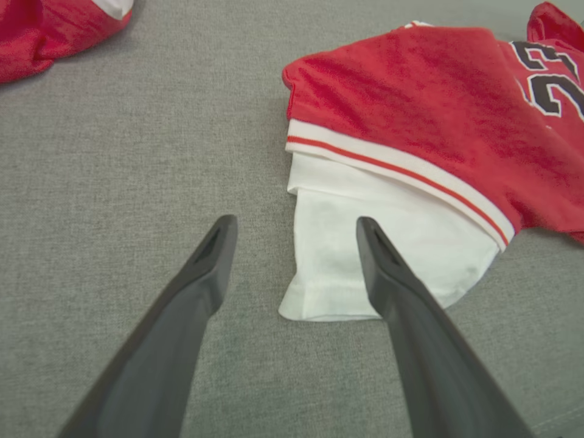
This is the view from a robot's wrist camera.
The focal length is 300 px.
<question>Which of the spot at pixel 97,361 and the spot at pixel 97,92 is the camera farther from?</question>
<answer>The spot at pixel 97,92</answer>
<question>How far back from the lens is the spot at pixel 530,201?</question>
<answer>0.190 metres</answer>
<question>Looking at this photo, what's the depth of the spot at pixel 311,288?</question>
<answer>0.151 metres</answer>
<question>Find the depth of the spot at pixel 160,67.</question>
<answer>0.201 metres</answer>
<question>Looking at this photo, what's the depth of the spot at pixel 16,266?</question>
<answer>0.135 metres</answer>
